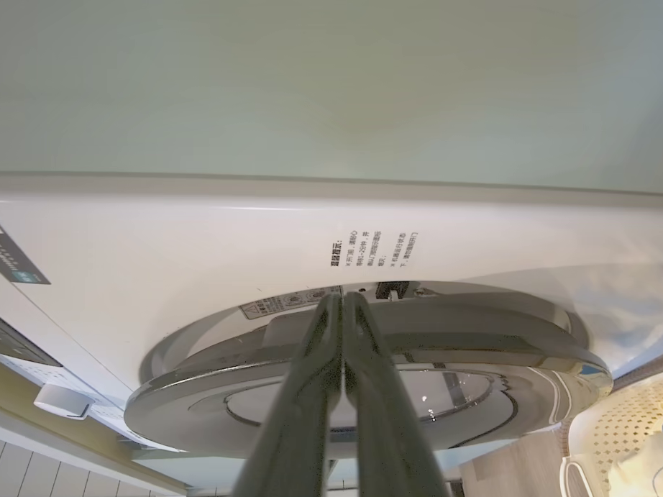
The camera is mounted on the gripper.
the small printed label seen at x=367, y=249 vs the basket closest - the small printed label
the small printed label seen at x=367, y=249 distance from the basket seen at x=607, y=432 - 0.495 m
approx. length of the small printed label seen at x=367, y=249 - 0.044 m
